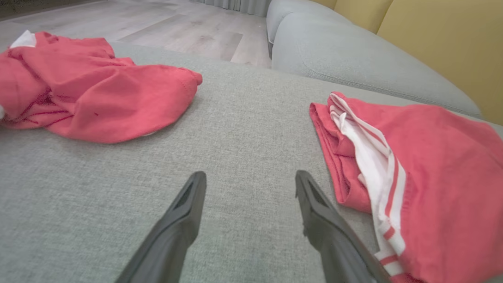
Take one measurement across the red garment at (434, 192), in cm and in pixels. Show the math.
Actual span ≈ 17.1 cm
Edge pixels: (377, 104), (489, 277)
Span in pixels = √((489 - 377)² + (277 - 104)²) = 206 px
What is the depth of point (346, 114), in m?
0.21
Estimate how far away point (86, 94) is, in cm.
15.6
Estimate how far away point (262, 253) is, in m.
0.13
